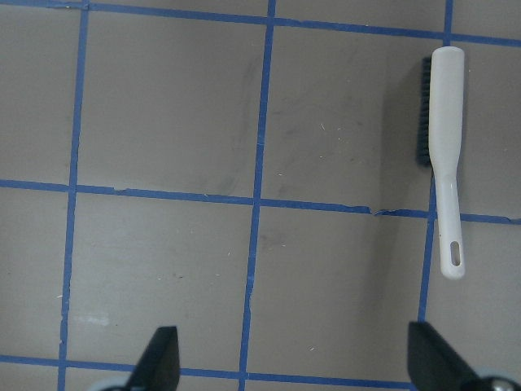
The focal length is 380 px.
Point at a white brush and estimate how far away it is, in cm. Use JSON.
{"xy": [448, 73], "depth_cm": 44.7}
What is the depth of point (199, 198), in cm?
50.1
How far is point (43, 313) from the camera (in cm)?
50.6
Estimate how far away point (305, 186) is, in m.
0.50
